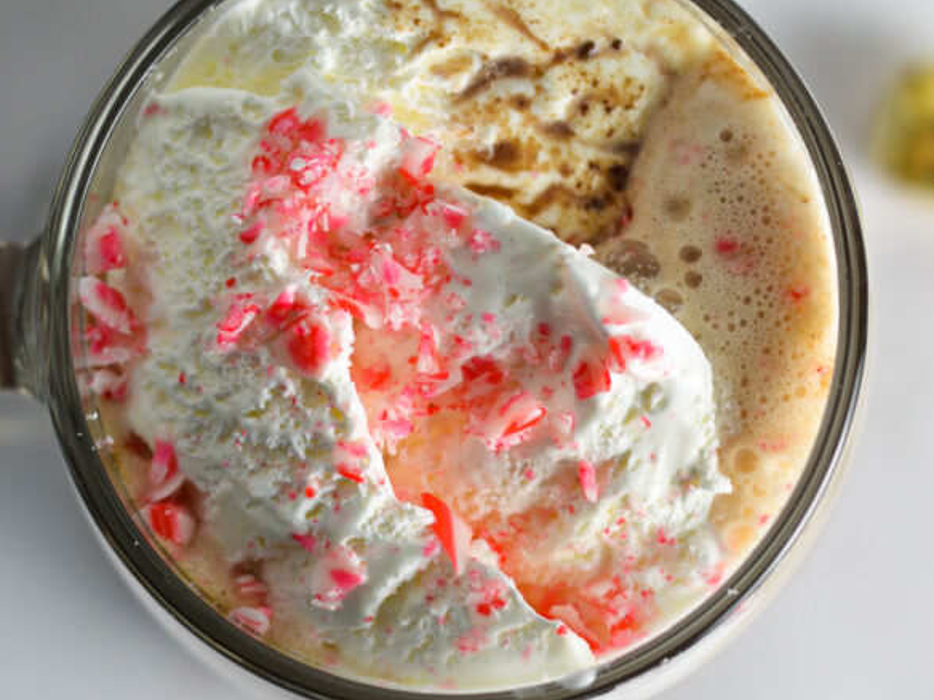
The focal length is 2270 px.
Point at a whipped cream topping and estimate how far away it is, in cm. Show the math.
Pixel: (391, 397)
Edge pixels: (125, 171), (656, 627)
Size in pixels = √((656 - 125)² + (627 - 171)²) = 700 px
True size ≈ 6.6 cm
Distance from the camera = focal length · true size / size in pixels = 2270 · 6.6 / 700 = 21.4 cm
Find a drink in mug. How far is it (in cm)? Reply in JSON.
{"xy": [463, 312], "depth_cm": 21.2}
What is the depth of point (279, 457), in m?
0.210
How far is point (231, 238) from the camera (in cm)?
21.4
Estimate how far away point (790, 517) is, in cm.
22.5
